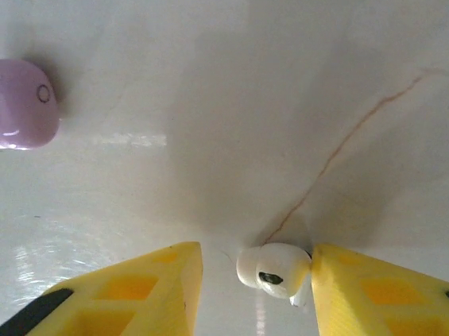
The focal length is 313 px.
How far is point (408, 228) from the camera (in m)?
0.091
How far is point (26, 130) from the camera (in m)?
0.072
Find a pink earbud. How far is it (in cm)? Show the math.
Pixel: (24, 106)
Endpoints: (29, 62), (29, 149)
Size in the image = 149 − 62 = 87 px
Physical size ≈ 2.1 cm
Distance from the camera = focal length × physical size / size in the image = 313 × 2.1 / 87 = 7.6 cm
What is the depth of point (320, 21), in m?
0.064
